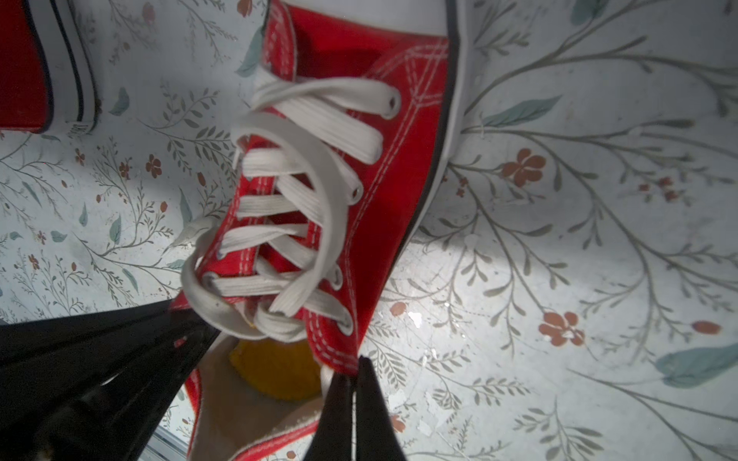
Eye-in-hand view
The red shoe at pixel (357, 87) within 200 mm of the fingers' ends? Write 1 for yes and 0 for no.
1
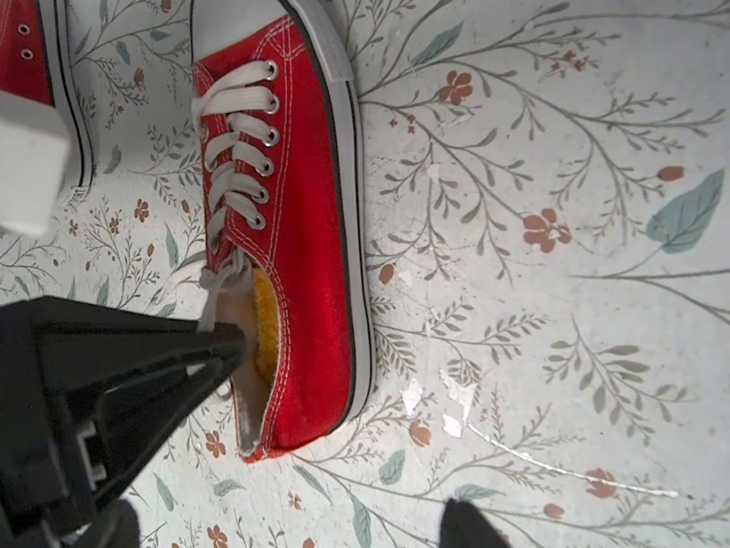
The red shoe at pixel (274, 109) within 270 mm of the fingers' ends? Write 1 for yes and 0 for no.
1
